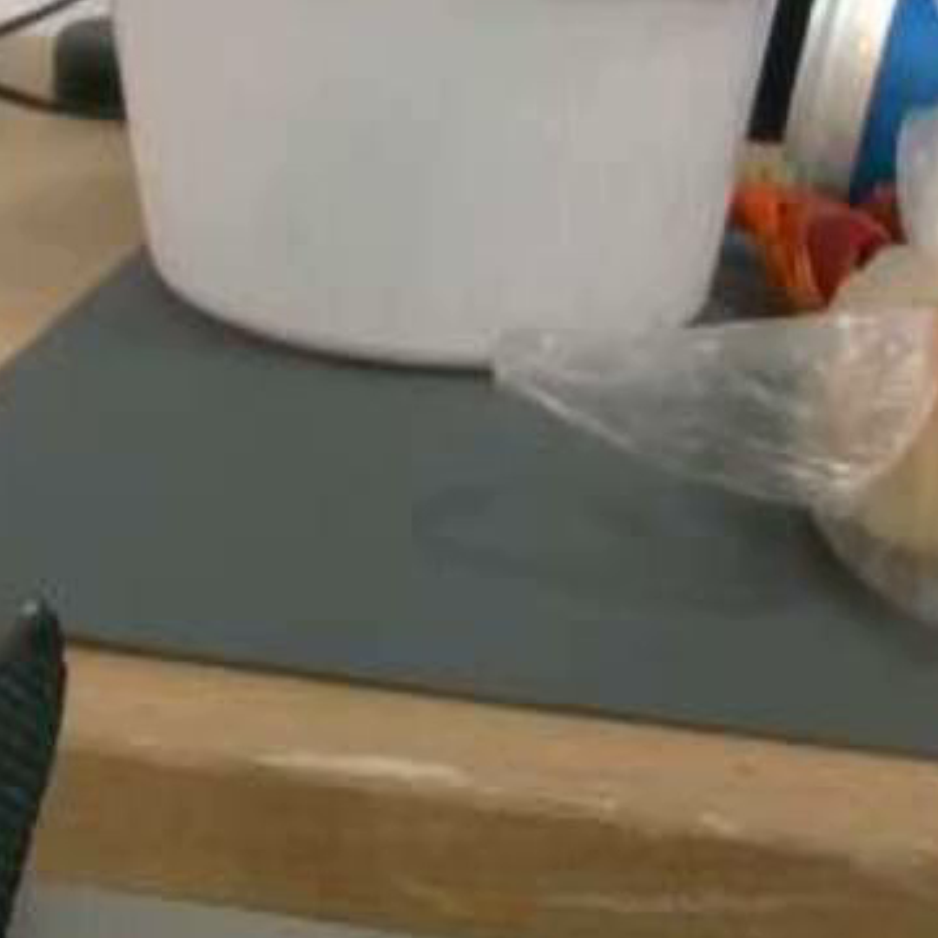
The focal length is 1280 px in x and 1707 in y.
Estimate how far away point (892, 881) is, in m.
0.20
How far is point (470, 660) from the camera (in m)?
0.24
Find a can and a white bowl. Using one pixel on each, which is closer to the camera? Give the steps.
Can: pixel (895, 40), depth ≈ 50.2 cm
White bowl: pixel (436, 118), depth ≈ 32.8 cm
Compare the depths: 32.8 < 50.2
Answer: white bowl
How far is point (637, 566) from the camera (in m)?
0.27
